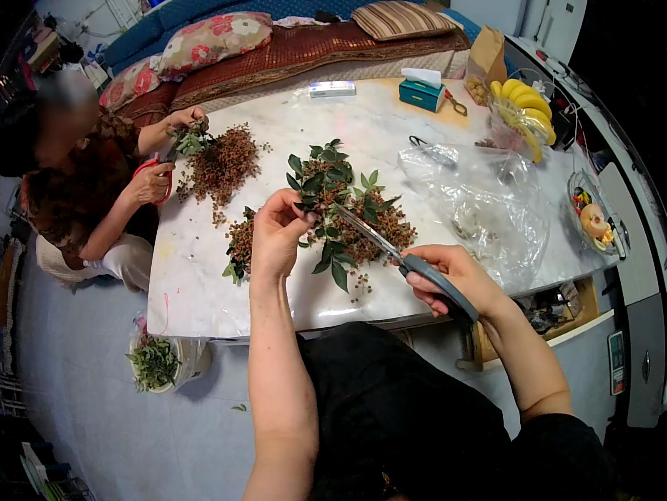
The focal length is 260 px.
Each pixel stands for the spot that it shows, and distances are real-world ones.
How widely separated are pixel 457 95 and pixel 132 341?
1.364m

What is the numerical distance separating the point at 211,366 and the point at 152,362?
25.7cm

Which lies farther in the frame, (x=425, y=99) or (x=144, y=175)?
(x=425, y=99)

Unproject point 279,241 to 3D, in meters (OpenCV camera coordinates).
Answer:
(-0.067, -0.012, 0.314)

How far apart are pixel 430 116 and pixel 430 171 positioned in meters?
0.247

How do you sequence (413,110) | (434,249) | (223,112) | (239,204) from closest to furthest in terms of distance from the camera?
(434,249) → (239,204) → (413,110) → (223,112)

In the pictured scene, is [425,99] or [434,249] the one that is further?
[425,99]

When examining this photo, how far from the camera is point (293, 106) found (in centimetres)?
68.3

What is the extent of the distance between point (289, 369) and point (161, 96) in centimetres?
146.3

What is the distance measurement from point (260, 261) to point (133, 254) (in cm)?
51.0

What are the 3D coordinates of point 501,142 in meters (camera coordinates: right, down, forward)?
(0.410, -0.269, 0.492)

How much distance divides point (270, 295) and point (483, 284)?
253 mm

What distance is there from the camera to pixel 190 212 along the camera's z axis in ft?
1.848

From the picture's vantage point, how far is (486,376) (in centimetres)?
66.1

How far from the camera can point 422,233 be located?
0.485 m

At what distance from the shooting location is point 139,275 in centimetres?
56.1

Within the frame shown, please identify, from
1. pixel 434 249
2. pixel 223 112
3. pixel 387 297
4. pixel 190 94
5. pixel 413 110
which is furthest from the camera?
pixel 190 94

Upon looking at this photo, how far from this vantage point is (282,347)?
0.304 meters

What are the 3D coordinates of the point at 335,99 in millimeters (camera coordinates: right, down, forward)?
(6, -459, 685)

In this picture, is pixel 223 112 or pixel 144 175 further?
pixel 223 112

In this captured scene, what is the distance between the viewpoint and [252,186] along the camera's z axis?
57.5 centimetres

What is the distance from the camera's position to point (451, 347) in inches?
30.33

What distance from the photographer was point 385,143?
23.15 inches
